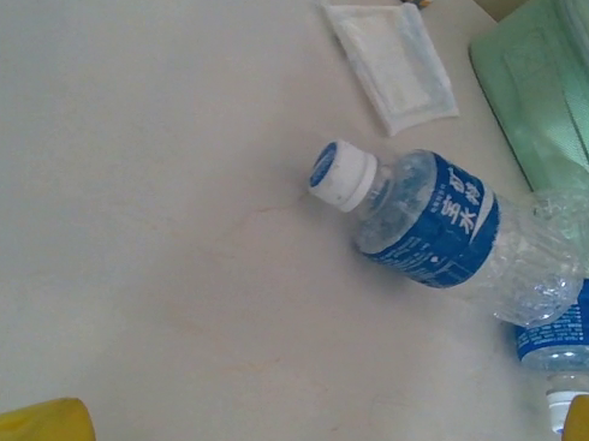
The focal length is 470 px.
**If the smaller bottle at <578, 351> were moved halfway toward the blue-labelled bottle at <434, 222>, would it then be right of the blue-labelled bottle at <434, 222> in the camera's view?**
yes

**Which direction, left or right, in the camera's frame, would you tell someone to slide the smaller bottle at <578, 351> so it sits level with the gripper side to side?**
left

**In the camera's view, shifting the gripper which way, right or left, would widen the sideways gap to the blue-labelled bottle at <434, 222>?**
left

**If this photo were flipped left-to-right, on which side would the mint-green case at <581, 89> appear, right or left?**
left

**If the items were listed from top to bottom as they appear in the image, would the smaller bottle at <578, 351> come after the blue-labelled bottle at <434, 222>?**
yes

